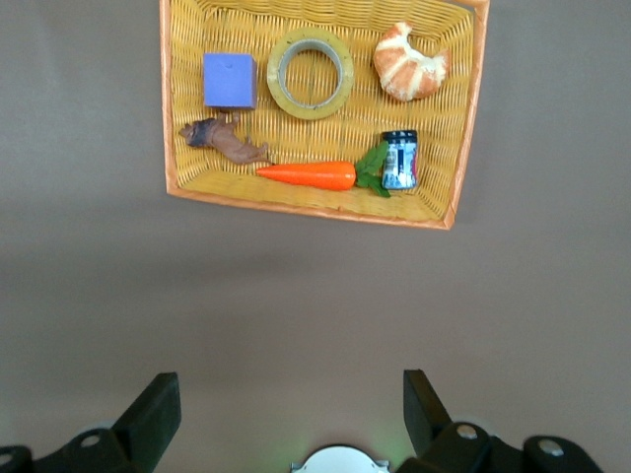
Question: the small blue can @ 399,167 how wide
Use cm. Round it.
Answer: 4 cm

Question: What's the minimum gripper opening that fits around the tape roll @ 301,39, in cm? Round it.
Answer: 11 cm

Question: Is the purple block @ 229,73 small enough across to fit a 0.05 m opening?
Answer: No

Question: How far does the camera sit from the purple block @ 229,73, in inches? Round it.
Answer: 19 in

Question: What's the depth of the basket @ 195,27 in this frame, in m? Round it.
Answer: 0.50 m

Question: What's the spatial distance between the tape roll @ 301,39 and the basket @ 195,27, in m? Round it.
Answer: 0.15 m

